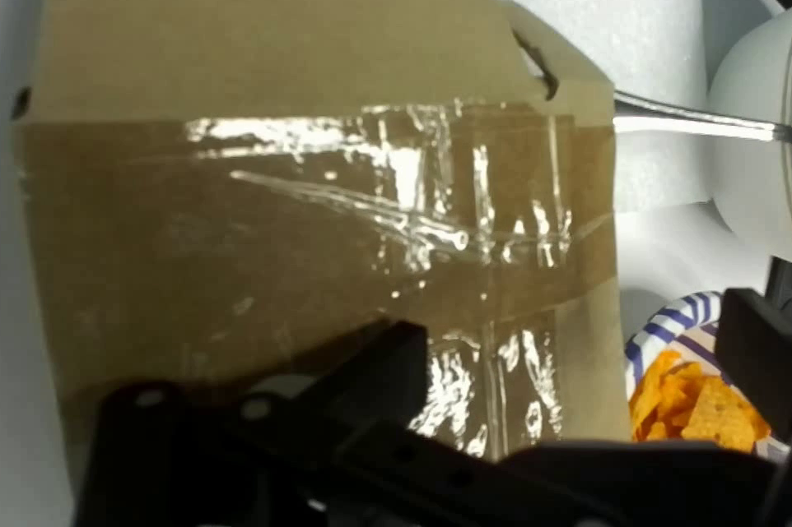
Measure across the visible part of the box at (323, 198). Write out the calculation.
Actual span ~ 13.1 cm
Endpoints: (23, 207), (612, 190)
Span in the image = sqrt((612 - 23)**2 + (207 - 190)**2) = 589 px
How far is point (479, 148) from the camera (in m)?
0.14
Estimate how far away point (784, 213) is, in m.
0.24
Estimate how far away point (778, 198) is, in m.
0.24
